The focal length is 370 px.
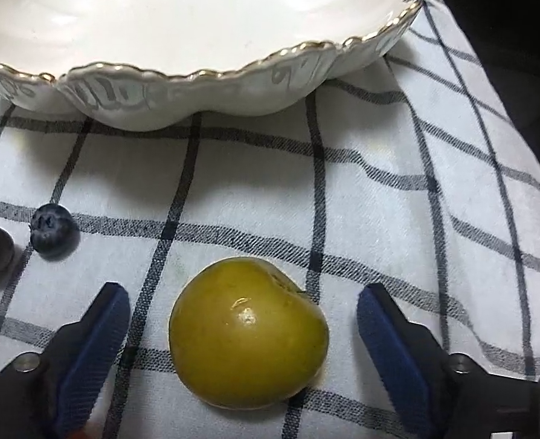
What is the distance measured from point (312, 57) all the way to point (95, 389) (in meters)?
0.12

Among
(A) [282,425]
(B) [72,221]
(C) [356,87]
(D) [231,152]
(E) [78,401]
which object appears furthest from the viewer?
(C) [356,87]

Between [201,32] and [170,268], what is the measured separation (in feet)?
0.49

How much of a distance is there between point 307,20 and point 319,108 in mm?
76

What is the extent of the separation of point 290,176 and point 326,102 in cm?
5.1

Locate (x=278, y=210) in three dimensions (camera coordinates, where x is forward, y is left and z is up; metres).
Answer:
(0.159, -0.003, 0.004)

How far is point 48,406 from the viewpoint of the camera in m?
0.06

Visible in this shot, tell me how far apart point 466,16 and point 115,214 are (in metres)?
0.70

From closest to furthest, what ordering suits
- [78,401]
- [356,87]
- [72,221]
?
1. [78,401]
2. [72,221]
3. [356,87]

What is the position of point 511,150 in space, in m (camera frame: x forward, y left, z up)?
(0.183, -0.143, 0.037)

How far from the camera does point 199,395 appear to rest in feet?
0.33

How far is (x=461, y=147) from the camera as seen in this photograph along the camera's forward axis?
17.7 centimetres

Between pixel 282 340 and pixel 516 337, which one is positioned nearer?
pixel 282 340

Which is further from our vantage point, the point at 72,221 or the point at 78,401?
the point at 72,221

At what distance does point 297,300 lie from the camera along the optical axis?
10.0cm

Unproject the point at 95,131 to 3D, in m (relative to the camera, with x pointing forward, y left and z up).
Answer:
(0.173, 0.090, 0.044)

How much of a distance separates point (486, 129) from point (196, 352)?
0.20 m

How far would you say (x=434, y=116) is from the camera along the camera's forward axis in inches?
7.34

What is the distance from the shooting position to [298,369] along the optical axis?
95mm

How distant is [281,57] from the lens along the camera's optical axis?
0.10 meters

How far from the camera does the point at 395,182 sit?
6.56 inches

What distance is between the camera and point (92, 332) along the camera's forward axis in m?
0.09

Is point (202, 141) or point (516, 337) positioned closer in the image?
point (516, 337)
